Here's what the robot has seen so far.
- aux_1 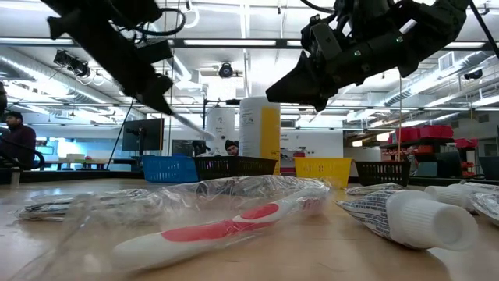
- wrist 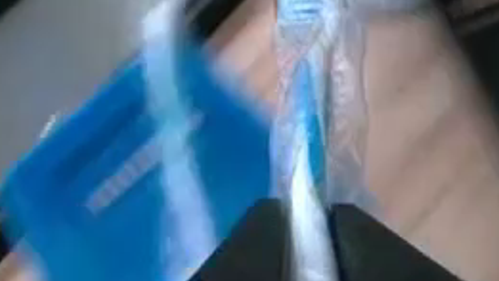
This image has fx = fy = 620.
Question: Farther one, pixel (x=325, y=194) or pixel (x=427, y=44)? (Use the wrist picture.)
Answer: pixel (x=427, y=44)

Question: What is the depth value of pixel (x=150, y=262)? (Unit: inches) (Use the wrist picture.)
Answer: 11.2 in

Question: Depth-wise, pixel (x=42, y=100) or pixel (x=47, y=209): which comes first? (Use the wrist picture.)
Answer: pixel (x=47, y=209)

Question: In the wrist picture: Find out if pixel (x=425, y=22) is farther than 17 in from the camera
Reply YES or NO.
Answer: NO

